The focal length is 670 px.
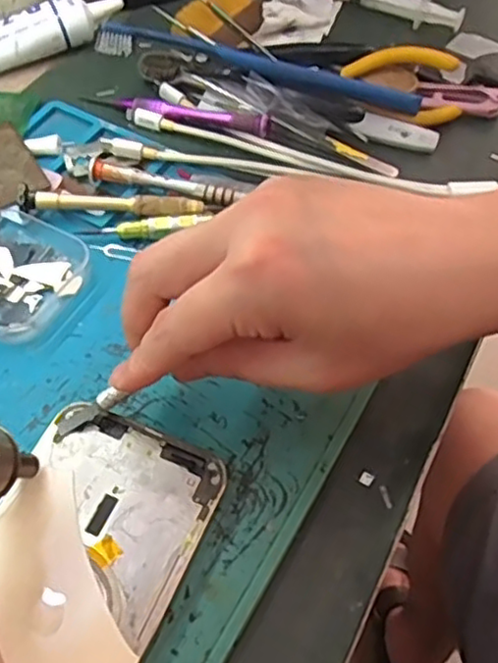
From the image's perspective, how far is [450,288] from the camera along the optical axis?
221 mm

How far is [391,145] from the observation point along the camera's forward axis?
0.394 metres

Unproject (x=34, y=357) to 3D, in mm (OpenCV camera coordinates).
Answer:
(-98, 12, 304)

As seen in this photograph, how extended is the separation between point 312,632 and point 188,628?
0.150ft

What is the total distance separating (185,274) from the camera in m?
0.238

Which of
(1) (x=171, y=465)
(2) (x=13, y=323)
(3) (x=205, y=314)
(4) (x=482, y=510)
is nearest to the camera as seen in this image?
(3) (x=205, y=314)

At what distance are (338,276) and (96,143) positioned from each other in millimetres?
215

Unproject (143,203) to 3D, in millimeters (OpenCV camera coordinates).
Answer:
(-55, -66, 350)

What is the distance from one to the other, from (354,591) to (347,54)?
0.318 meters

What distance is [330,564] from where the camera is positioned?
25.7cm

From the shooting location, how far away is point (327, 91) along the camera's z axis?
0.388m

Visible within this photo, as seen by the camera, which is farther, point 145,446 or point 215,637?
point 145,446

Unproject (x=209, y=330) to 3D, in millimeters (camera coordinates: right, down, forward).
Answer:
(-13, 0, 227)

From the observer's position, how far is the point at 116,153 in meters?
0.373

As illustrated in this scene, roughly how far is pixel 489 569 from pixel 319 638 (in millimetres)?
351

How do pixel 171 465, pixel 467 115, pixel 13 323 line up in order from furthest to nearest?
pixel 467 115
pixel 13 323
pixel 171 465

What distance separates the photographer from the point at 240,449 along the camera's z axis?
0.282 metres

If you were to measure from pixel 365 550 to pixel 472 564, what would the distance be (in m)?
0.345

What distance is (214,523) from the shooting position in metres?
0.264

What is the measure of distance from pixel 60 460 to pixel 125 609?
6.6cm

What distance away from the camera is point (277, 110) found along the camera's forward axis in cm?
39.3

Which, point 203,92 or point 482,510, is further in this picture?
point 482,510

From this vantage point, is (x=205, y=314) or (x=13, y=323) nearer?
(x=205, y=314)
